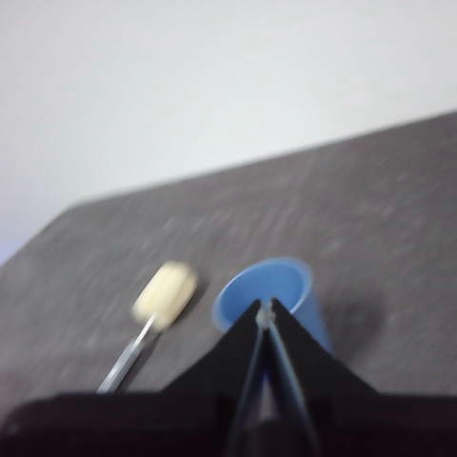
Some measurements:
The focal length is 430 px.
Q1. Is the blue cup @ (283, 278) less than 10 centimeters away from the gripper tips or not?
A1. Nope.

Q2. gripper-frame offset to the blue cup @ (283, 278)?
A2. 1.5 centimeters to the right / 10.5 centimeters down / 21.8 centimeters forward.

